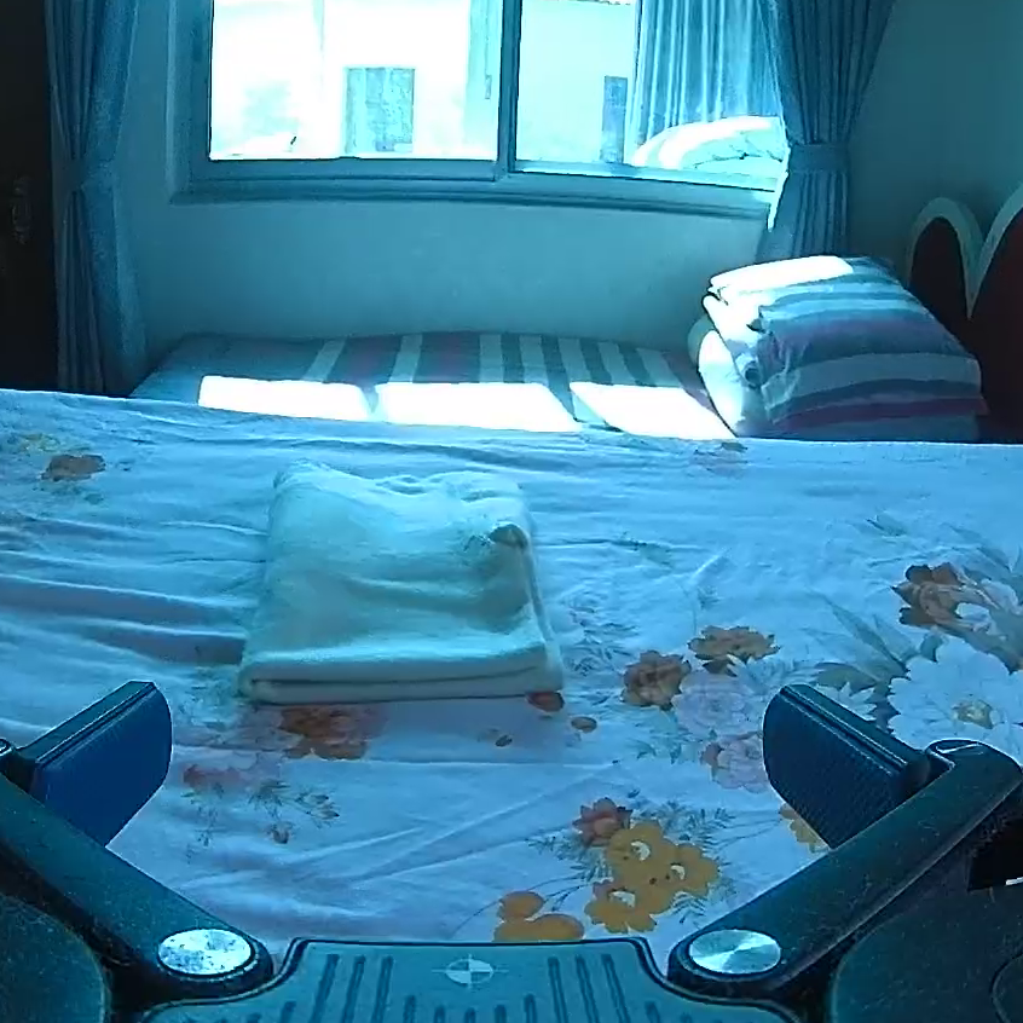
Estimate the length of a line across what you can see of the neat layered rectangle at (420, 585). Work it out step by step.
Real size ≈ 17.9 cm
Endpoints: (259, 585), (538, 585)
Size in pixels = 538 - 259 = 279 px
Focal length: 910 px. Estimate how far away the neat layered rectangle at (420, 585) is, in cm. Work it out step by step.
Depth = focal length × real size / size in pixels = 910 × 17.9 / 279 = 58.4 cm
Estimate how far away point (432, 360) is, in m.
2.245
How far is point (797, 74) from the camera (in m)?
2.067
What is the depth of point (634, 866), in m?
0.402
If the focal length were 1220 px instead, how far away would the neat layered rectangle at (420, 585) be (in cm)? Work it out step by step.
Depth = focal length × real size / size in pixels = 1220 × 17.9 / 279 = 78.3 cm
